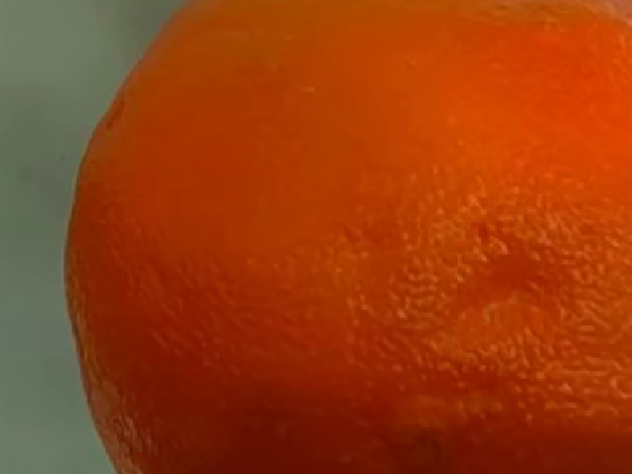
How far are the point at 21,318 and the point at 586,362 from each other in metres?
0.10

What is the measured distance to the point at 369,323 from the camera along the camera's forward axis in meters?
0.08

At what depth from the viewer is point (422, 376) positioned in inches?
3.23

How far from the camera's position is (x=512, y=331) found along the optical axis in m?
0.08

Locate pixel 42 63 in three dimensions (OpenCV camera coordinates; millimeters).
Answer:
(-38, -24, 142)

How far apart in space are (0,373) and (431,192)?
100mm

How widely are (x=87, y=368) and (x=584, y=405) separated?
4.3 centimetres

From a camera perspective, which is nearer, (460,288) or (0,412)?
(460,288)

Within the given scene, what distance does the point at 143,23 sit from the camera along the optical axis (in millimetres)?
140

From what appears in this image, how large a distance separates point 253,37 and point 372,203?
0.02 m

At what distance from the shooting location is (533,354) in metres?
0.08

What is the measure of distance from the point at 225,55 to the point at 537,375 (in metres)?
0.04

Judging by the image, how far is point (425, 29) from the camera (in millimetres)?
85

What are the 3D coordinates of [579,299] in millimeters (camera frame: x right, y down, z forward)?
(21, 5, 84)

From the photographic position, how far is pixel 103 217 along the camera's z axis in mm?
90

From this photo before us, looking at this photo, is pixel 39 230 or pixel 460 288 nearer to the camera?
pixel 460 288

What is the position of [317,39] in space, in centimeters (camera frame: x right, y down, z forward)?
(0.0, -1.6, 8.6)

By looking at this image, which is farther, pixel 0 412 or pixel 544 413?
pixel 0 412

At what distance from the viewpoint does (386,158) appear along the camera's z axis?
0.08 m

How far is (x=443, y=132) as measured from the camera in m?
0.08

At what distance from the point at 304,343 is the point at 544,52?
0.099ft
